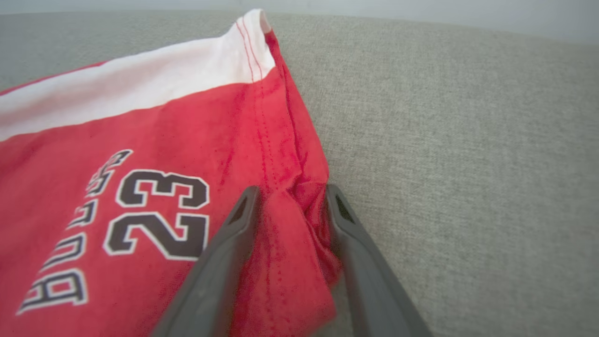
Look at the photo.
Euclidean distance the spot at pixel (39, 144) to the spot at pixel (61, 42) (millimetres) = 104
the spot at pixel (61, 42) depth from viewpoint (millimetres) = 185
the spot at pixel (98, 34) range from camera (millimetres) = 185
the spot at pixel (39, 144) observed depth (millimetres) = 149
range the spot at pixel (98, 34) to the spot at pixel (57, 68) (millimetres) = 45
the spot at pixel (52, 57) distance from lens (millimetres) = 174
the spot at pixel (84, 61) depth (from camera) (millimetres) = 167
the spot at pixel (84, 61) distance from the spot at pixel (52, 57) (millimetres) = 39
